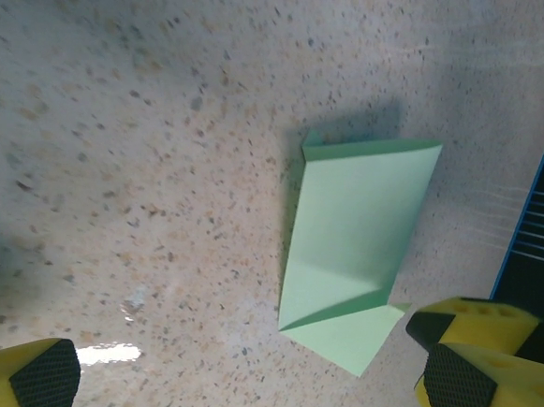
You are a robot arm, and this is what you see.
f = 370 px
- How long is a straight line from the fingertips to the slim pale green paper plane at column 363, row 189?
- 11.0 centimeters.
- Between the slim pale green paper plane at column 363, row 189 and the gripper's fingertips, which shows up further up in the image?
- The slim pale green paper plane at column 363, row 189.
